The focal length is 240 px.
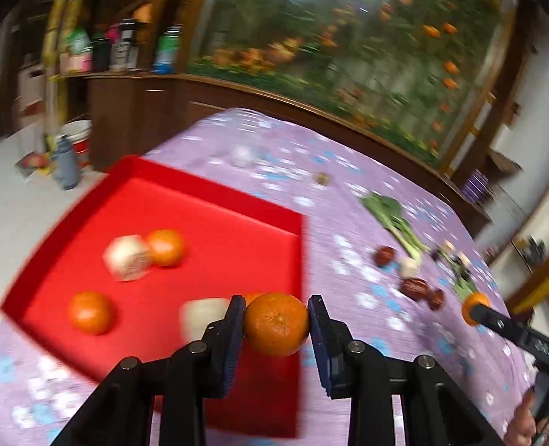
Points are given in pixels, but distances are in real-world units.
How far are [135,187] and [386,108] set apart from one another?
1.436 m

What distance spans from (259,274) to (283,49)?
1.284 metres

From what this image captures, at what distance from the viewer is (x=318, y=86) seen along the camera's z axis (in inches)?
46.40

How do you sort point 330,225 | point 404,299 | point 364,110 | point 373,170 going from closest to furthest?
point 404,299, point 330,225, point 373,170, point 364,110

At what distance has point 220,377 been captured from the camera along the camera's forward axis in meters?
0.060

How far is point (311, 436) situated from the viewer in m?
0.124

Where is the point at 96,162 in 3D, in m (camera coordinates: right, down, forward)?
(-1.296, -0.473, 1.310)

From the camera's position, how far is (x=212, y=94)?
1173 mm

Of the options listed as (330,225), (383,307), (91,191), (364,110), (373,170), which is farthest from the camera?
(364,110)

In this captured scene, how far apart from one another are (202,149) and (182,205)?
0.565 ft

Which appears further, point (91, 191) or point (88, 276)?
point (91, 191)

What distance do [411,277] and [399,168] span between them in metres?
1.275

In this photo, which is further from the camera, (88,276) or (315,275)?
(315,275)

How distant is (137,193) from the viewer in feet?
0.810

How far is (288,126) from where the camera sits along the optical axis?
0.631 metres

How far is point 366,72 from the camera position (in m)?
1.084

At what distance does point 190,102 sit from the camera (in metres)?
1.205

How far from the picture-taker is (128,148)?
4.079 ft

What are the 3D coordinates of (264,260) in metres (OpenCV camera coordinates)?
(-0.010, 0.040, 0.248)

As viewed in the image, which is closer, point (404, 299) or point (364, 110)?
point (404, 299)

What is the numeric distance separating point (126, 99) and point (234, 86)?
0.649 metres

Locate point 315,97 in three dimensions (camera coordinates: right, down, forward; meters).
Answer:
(0.232, -0.734, 1.215)

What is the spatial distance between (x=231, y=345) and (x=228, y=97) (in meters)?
1.362
